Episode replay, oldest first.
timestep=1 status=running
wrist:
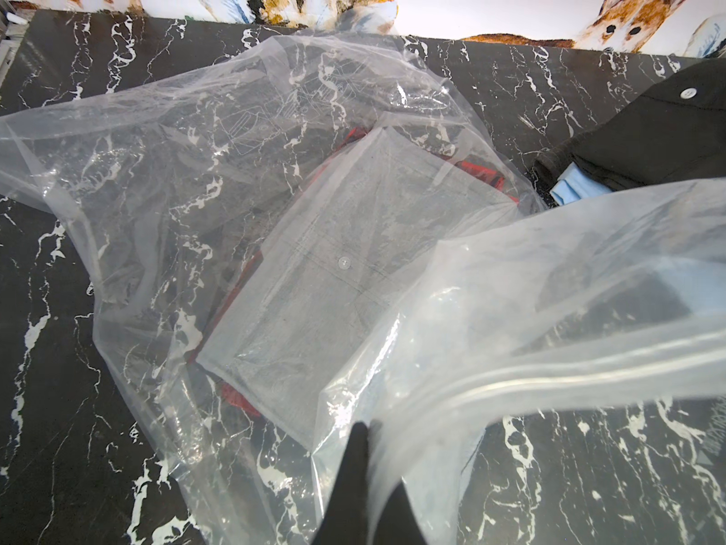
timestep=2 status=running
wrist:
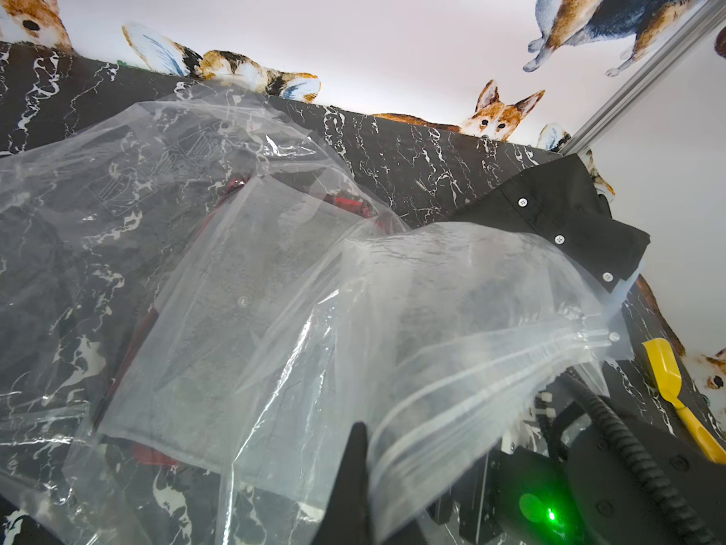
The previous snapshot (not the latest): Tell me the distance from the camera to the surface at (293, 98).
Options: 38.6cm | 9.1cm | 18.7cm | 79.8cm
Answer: 38.6cm
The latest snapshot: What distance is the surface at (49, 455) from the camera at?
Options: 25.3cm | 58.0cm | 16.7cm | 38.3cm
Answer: 25.3cm
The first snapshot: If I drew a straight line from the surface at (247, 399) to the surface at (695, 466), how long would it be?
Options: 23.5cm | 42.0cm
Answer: 42.0cm
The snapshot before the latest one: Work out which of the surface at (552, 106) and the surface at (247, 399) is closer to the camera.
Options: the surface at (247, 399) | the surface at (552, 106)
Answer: the surface at (247, 399)
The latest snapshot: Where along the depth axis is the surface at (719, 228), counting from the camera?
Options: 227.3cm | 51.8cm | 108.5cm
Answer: 51.8cm
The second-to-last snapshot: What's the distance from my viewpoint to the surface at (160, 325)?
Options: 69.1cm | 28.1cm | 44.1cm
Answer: 28.1cm
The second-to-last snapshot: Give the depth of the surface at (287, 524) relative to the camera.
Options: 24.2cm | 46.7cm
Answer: 24.2cm
